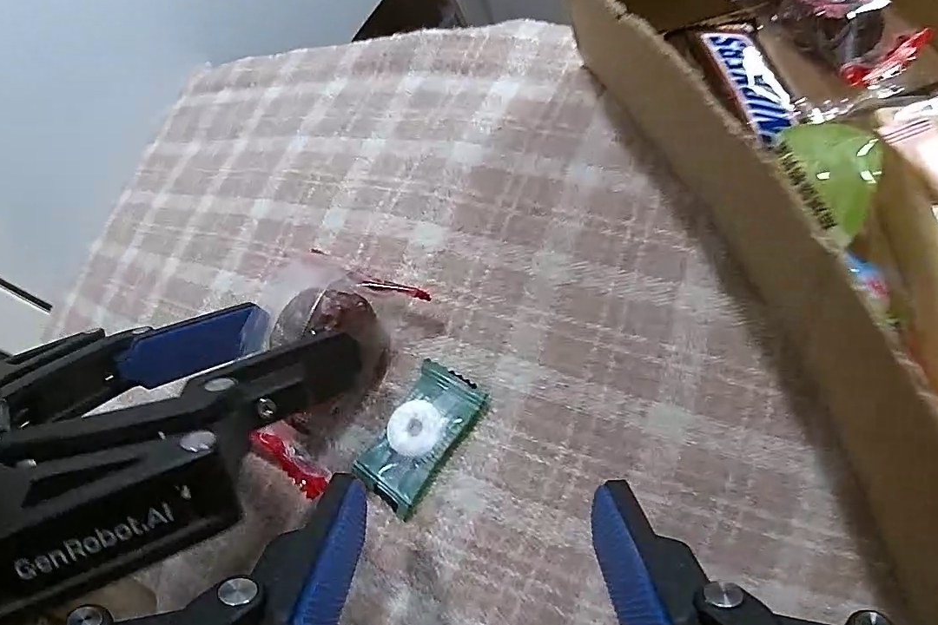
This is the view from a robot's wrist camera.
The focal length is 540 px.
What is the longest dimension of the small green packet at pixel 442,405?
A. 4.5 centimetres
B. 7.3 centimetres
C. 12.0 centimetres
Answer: A
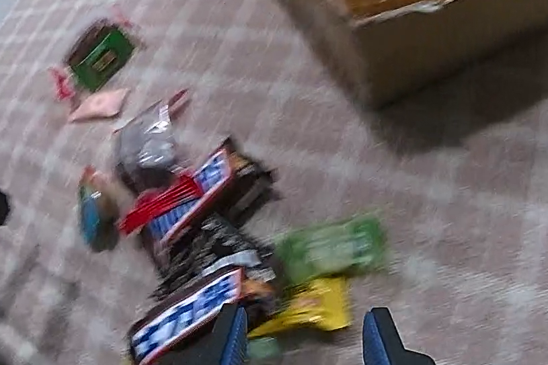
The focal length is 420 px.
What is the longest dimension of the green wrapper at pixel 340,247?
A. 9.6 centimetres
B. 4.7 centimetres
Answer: B
